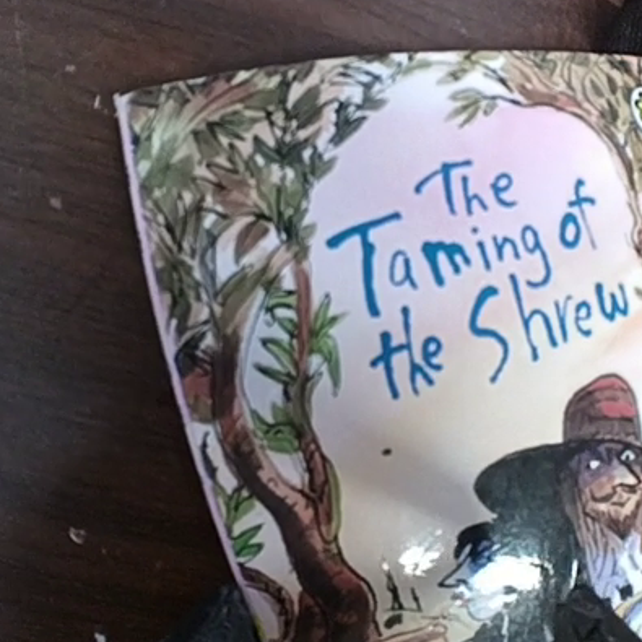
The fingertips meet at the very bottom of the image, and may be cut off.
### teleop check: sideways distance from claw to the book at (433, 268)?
Right: 5 millimeters.

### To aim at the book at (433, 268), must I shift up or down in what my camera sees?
Up.

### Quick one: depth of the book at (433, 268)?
97 millimeters.

